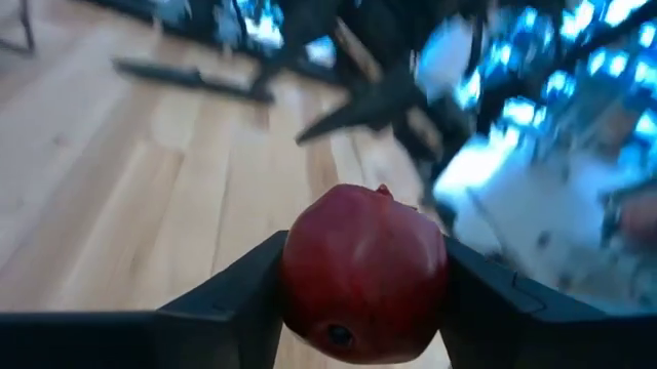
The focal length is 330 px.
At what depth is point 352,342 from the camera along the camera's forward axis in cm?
7.9

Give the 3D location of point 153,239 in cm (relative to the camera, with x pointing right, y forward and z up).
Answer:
(-13.8, 25.7, -4.0)

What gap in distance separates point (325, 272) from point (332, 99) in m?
0.542

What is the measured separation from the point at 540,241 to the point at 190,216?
104.05 inches

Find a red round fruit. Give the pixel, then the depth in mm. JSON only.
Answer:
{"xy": [365, 272], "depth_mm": 75}

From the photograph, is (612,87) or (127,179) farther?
(612,87)

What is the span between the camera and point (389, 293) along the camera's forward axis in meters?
0.075

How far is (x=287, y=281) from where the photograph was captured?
8.1 centimetres

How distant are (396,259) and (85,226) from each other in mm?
257

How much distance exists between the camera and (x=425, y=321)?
3.11 inches

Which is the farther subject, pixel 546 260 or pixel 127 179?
pixel 546 260

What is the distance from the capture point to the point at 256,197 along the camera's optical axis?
337 millimetres

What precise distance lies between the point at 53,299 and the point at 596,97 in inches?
180.16

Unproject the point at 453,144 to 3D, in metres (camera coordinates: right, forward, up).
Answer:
(0.084, 0.226, 0.030)

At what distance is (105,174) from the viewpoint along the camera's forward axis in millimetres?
283

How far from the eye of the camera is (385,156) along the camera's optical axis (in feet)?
1.689

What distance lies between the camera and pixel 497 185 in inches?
109.58

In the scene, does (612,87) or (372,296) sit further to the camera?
(612,87)
